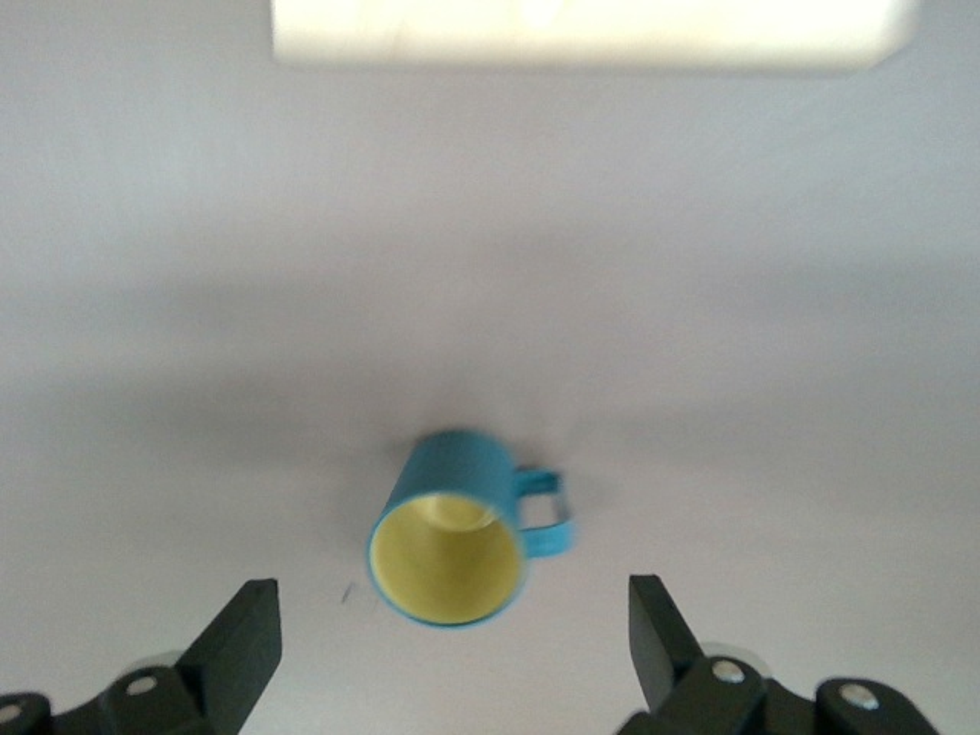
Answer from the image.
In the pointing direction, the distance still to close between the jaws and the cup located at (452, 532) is 0.212 m.
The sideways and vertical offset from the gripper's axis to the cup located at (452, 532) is 0.014 m to the left and 0.070 m down.
